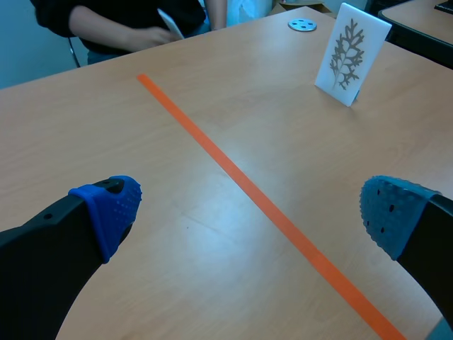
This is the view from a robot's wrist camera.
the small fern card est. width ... 0.086 m.
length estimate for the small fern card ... 0.143 m.
